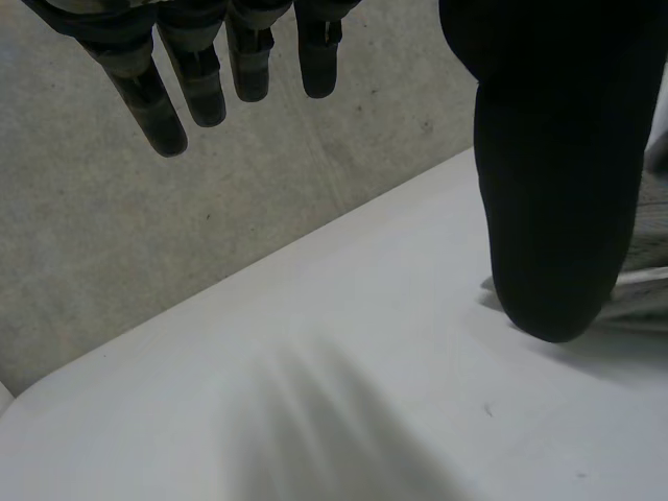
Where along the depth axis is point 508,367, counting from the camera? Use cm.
24.9 cm
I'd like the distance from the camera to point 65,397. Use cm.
50.2 cm
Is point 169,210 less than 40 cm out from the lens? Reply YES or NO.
NO
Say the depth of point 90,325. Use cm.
60.5 cm
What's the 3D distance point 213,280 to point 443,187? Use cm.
38.8 cm
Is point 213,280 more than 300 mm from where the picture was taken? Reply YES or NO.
YES
